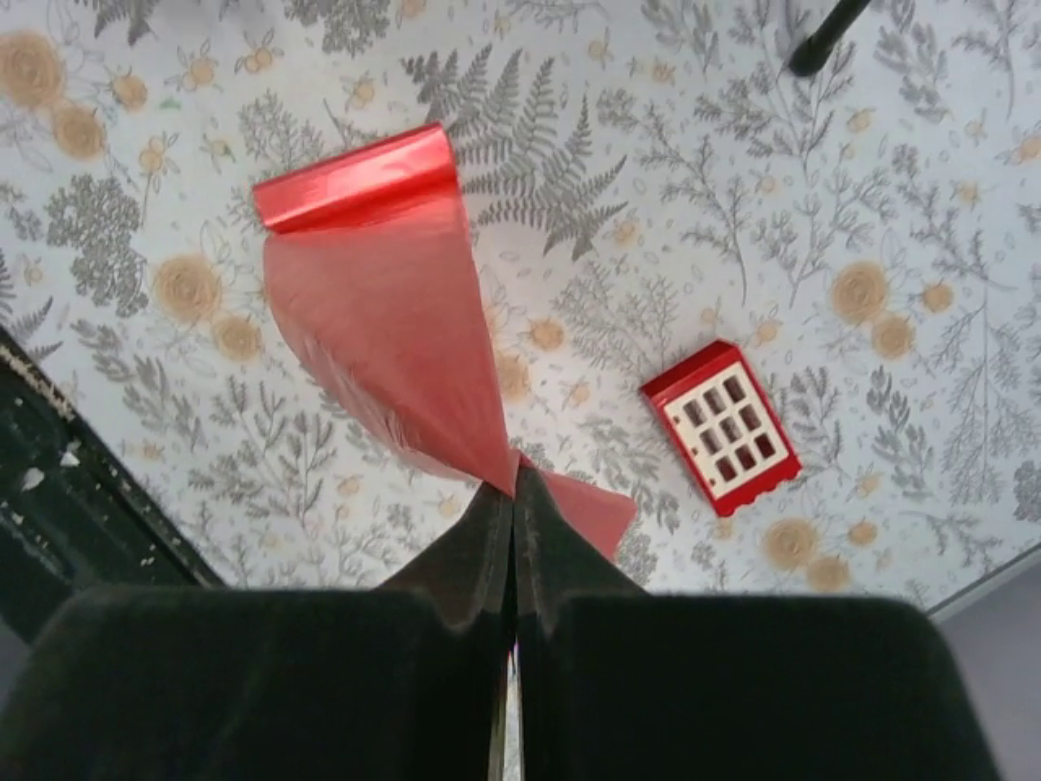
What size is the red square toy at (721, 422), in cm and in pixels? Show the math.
Real span ≈ 10.0 cm
Opposite edges: (685, 361), (764, 492)
Span in pixels = √((764 - 685)² + (492 - 361)²) = 153 px
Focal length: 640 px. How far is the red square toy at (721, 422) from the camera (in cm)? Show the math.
Distance = focal length · real span / span in pixels = 640 · 10.0 / 153 = 41.8 cm
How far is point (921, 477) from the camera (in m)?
0.46
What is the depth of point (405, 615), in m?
0.04
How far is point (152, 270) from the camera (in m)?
0.39
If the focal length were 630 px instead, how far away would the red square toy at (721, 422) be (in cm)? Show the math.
Distance = focal length · real span / span in pixels = 630 · 10.0 / 153 = 41.2 cm
